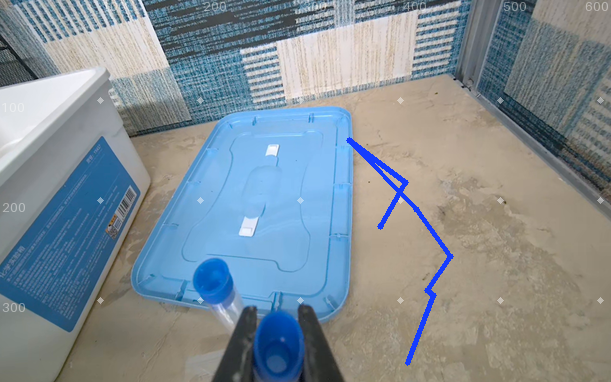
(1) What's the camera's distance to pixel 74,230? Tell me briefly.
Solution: From the lens, pixel 74,230 is about 263 millimeters away.
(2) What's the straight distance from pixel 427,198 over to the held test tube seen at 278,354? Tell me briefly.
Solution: Pixel 427,198 and the held test tube seen at 278,354 are 301 millimeters apart.
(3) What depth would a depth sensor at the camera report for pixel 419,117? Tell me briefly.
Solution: The distance between the lens and pixel 419,117 is 445 millimeters.
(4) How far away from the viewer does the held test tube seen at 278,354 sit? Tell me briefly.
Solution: The held test tube seen at 278,354 is at a depth of 83 millimeters.
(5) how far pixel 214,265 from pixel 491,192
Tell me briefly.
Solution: The straight-line distance between pixel 214,265 and pixel 491,192 is 336 millimeters.
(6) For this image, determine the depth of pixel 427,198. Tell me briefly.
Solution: The distance between the lens and pixel 427,198 is 340 millimeters.
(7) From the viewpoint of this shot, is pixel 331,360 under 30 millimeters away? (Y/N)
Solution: N
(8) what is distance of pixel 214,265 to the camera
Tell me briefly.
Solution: Pixel 214,265 has a depth from the camera of 118 millimeters.
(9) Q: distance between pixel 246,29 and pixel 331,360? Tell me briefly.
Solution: The estimated distance from pixel 331,360 to pixel 246,29 is 510 millimeters.
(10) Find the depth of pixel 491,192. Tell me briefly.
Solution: In this image, the depth of pixel 491,192 is roughly 337 millimeters.
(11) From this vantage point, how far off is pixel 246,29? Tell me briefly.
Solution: The camera sees pixel 246,29 at a depth of 459 millimeters.
